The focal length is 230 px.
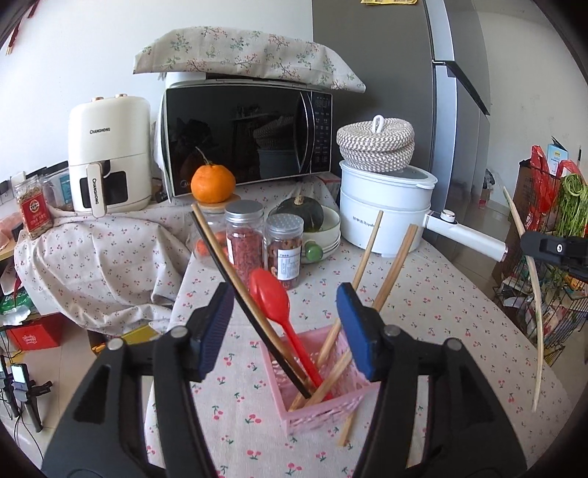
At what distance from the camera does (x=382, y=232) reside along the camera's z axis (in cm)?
43.3

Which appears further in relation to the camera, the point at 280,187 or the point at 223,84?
the point at 280,187

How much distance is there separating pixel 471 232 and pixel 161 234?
67.6cm

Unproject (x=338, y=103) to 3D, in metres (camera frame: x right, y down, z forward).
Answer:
(0.206, -0.484, 0.748)

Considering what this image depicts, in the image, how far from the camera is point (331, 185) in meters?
0.786

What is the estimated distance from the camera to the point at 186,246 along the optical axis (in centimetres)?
53.2

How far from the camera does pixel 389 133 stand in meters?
0.374

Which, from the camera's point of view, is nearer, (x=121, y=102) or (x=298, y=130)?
(x=121, y=102)

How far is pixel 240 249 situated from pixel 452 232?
1.361 feet

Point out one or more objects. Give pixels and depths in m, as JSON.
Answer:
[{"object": "red spoon", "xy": [283, 316], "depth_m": 0.170}, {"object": "pink basket", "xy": [316, 408], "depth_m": 0.119}]

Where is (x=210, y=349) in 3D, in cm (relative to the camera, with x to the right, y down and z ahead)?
(-2.8, 4.5, 7.4)

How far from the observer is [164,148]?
41.9 centimetres

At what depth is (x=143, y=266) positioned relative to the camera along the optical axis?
1.518 feet

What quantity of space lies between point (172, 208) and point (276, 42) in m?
0.469

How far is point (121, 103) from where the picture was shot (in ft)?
1.143

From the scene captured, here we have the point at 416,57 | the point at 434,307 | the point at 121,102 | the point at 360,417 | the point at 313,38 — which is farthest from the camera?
the point at 313,38

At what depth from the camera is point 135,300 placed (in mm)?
478

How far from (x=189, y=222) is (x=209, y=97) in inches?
11.68
